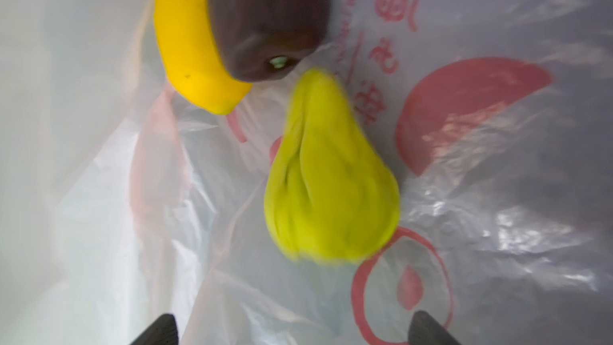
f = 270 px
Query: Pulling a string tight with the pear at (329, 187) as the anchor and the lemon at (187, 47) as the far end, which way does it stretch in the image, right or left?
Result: left
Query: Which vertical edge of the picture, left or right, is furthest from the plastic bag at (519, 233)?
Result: left
